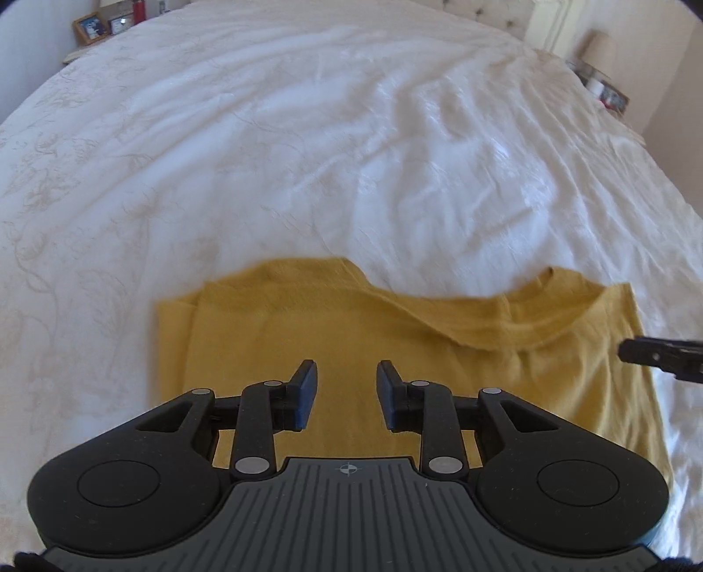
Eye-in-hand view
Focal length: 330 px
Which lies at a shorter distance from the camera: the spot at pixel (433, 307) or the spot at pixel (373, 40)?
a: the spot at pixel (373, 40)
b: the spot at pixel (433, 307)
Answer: b: the spot at pixel (433, 307)
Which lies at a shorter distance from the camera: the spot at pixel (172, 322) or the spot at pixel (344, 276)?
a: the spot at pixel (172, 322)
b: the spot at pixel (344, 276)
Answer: a: the spot at pixel (172, 322)
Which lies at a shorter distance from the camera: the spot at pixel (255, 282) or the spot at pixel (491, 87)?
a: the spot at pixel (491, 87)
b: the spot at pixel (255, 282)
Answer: b: the spot at pixel (255, 282)
